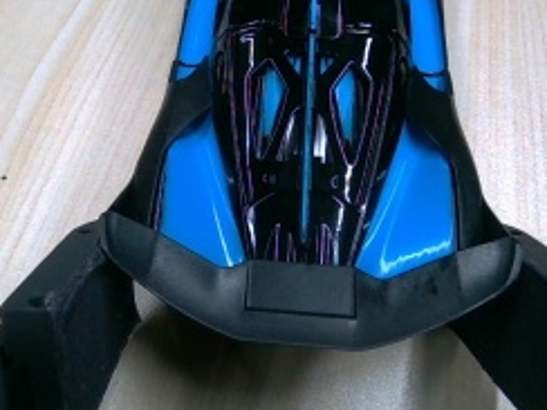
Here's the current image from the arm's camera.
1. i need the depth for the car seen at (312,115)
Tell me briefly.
The range from the camera to the car seen at (312,115) is 3.3 in.
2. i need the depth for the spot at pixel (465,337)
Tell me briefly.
The range from the camera to the spot at pixel (465,337) is 3.9 in.
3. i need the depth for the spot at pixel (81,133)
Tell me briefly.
The range from the camera to the spot at pixel (81,133) is 5.2 in.
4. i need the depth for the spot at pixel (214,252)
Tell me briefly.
The range from the camera to the spot at pixel (214,252) is 2.9 in.
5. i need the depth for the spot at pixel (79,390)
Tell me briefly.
The range from the camera to the spot at pixel (79,390) is 2.7 in.
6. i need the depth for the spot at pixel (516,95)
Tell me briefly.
The range from the camera to the spot at pixel (516,95) is 5.3 in.
